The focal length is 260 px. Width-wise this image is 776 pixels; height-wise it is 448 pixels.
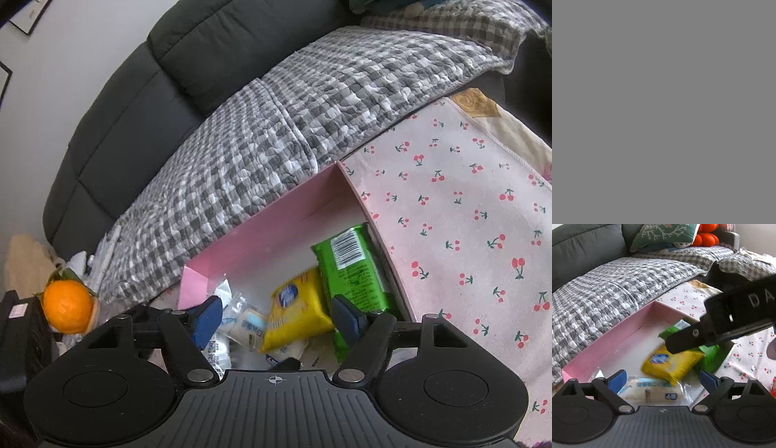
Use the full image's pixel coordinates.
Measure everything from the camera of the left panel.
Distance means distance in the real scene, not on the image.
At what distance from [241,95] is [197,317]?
2.070 ft

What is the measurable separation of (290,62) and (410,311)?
641 millimetres

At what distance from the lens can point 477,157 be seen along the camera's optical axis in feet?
0.619

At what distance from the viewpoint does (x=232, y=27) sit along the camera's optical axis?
1.737 feet

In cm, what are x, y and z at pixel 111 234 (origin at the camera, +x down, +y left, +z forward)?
(-1.6, 63.5, 84.2)

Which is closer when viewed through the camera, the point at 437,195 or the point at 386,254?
the point at 386,254

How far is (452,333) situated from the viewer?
0.068m

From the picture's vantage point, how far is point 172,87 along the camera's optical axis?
0.677 meters

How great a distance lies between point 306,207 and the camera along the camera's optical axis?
290mm

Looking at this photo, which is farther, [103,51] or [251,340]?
[103,51]

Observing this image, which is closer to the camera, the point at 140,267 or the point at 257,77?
the point at 140,267

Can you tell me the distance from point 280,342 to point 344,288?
6.8cm

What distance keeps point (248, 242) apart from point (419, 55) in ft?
1.147

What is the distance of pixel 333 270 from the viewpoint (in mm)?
189

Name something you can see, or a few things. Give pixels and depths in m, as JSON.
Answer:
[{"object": "crinkly yellow cracker packet", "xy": [296, 316], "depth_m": 0.190}, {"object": "cherry-print cloth", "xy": [465, 213], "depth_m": 0.179}, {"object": "dark grey sofa", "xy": [138, 113], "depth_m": 0.705}, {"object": "green packet", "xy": [351, 272], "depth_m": 0.179}]

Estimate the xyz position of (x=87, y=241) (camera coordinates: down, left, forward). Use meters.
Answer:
(0.017, 0.873, 0.951)

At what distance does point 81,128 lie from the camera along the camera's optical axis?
76.8 cm

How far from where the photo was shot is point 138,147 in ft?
2.458
